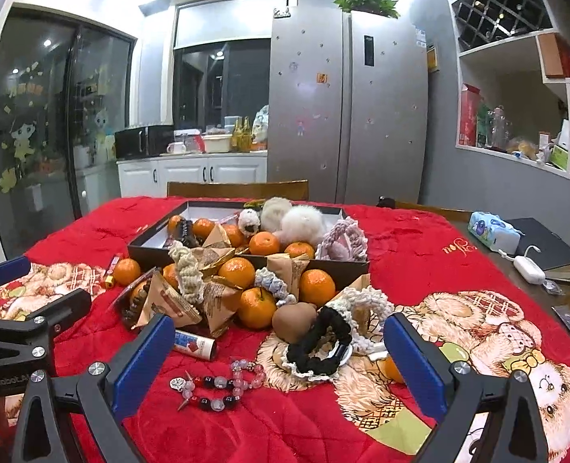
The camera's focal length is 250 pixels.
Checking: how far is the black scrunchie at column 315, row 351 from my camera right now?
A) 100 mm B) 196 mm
B

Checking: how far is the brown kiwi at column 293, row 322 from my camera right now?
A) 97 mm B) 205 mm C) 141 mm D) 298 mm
B

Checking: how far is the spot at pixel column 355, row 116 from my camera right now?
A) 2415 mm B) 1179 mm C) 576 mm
B

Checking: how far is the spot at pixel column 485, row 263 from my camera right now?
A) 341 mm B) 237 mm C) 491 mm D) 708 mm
A

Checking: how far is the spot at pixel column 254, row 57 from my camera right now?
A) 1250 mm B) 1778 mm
B

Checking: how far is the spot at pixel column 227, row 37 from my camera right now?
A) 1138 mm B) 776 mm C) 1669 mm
C

